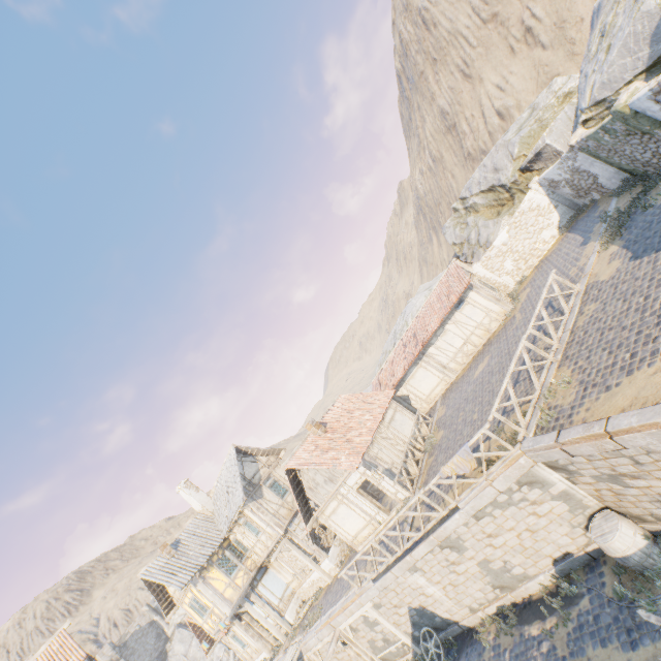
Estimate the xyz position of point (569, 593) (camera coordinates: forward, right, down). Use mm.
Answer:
(9312, 6737, 7406)

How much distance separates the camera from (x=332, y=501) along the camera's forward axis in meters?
18.2

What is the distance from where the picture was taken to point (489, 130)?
41.7m

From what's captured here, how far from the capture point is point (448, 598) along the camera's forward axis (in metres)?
12.2

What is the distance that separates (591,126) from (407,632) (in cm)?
2331

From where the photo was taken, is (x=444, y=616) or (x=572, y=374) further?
(x=444, y=616)

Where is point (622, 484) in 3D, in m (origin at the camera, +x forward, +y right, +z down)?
(7.76, 6.85, 3.62)

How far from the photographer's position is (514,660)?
9703 mm

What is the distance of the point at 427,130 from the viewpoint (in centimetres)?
6138

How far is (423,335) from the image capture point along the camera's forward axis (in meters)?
22.4

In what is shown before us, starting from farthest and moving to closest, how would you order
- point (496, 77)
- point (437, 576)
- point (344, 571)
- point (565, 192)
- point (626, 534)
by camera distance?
1. point (496, 77)
2. point (565, 192)
3. point (344, 571)
4. point (437, 576)
5. point (626, 534)

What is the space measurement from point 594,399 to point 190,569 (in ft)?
77.4

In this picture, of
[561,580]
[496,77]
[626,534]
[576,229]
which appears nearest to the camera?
[626,534]

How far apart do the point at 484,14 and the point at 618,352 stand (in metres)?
55.3

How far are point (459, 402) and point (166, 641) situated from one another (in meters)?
62.9

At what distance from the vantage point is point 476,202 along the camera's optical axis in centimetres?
2677

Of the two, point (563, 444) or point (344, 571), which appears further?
point (344, 571)

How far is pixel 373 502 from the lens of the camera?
17047 mm

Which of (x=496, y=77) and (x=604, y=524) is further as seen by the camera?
(x=496, y=77)

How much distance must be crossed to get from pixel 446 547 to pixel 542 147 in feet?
71.0

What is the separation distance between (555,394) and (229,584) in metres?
22.2

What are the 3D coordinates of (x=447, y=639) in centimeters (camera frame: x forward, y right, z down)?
(1273, 451, 1191)

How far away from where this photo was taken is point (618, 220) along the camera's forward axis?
1266 centimetres
